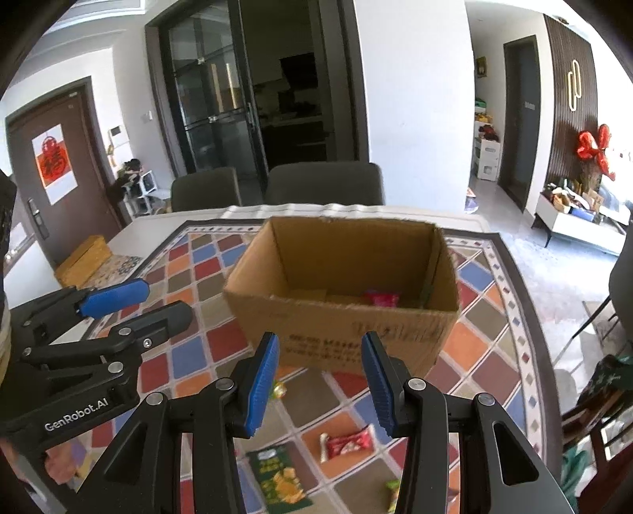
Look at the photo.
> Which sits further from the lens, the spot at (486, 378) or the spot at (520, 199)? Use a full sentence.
Between the spot at (486, 378) and the spot at (520, 199), the one that lies farther from the camera is the spot at (520, 199).
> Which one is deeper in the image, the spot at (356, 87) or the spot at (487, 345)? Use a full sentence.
Between the spot at (487, 345) and the spot at (356, 87), the object deeper in the scene is the spot at (356, 87).
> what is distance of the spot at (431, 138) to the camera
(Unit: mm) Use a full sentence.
The spot at (431, 138) is at a depth of 1076 mm.
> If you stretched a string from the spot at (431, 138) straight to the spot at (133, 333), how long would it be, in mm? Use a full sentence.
A string stretched from the spot at (431, 138) to the spot at (133, 333) would measure 1419 mm.
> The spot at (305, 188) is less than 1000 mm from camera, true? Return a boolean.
true
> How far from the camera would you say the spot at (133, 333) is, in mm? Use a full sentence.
The depth of the spot at (133, 333) is 91 mm.
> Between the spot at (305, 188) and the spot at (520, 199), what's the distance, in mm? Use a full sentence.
The vector from the spot at (305, 188) to the spot at (520, 199) has a length of 2828 mm.
